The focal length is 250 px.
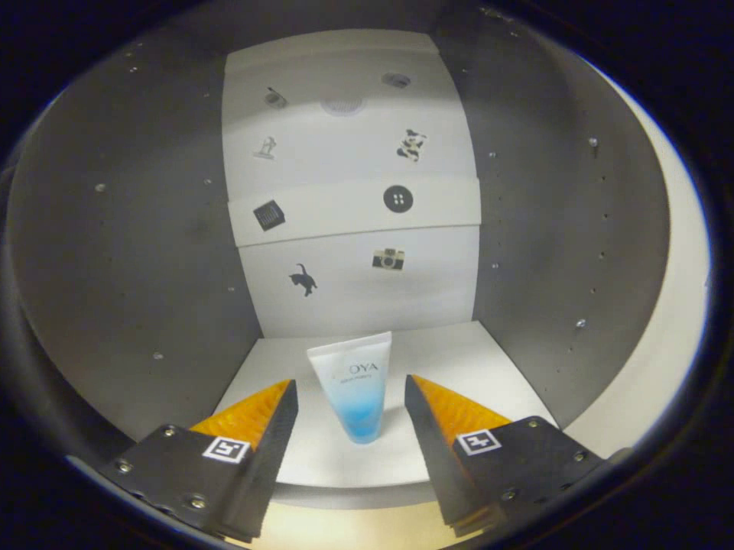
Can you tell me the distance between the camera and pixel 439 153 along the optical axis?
0.953ft

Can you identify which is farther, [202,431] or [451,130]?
[451,130]

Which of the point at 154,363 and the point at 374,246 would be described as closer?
the point at 154,363

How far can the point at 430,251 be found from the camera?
0.332 metres

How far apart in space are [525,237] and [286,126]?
33.3 cm

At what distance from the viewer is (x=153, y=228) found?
0.157 m

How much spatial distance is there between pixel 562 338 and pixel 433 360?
0.157 m

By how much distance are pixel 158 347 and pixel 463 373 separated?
308mm

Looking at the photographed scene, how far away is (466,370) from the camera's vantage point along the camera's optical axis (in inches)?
9.89

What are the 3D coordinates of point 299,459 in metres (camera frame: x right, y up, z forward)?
(-0.055, -0.182, 0.152)

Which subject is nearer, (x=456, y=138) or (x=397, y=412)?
(x=397, y=412)

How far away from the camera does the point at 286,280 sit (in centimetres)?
34.0

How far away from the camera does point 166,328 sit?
164 mm

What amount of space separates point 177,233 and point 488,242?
0.367 metres

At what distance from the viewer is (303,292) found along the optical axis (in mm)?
347

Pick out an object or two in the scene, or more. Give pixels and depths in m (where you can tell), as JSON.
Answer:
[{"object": "open cabinet", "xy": [107, 252]}, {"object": "white back panel", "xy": [352, 229], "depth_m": 0.319}, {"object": "tube", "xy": [353, 386]}]

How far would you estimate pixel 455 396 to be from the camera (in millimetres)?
111

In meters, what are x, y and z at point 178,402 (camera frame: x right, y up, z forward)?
(-0.169, -0.132, 0.149)
